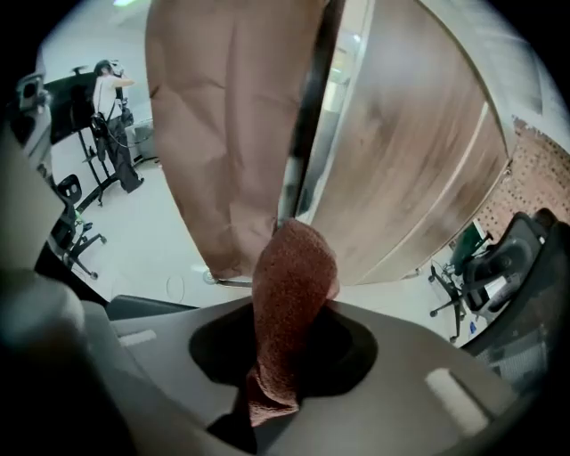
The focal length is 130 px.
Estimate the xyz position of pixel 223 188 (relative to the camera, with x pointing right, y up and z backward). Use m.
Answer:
(-0.129, 0.082, -0.250)

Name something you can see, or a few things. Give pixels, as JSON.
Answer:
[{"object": "reddish-brown cloth", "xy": [291, 314]}]

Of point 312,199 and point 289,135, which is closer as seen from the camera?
point 289,135

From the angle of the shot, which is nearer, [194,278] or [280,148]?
[280,148]

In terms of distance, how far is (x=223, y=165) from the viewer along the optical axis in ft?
0.694

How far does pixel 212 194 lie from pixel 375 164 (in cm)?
30.7

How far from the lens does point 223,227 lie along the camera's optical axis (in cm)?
33.9

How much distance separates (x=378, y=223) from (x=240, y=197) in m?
0.314

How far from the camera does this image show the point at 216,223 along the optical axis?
32.2cm

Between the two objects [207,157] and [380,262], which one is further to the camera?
[380,262]

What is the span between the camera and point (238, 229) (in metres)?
0.348

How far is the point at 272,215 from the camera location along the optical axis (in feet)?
0.984

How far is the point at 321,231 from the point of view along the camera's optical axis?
11.14 inches

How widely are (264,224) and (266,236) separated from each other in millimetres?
39

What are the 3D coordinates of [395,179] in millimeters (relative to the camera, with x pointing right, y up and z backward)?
(195, 89, -194)

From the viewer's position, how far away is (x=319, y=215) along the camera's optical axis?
250 mm

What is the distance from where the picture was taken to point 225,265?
18.18 inches

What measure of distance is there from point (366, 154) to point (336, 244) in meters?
0.218
